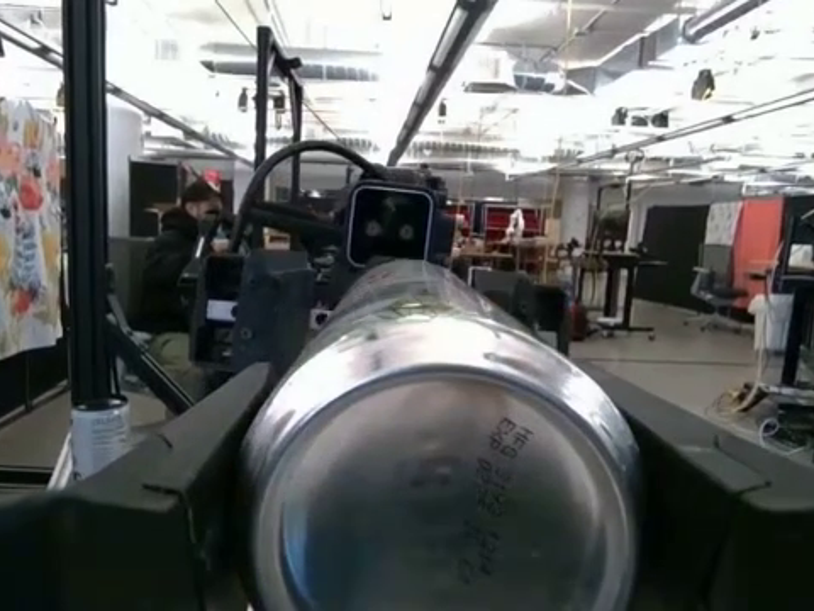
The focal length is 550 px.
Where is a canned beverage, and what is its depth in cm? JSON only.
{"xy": [441, 460], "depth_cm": 6.9}
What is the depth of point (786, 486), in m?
0.063
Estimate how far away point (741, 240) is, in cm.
507.1
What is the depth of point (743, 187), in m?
5.490
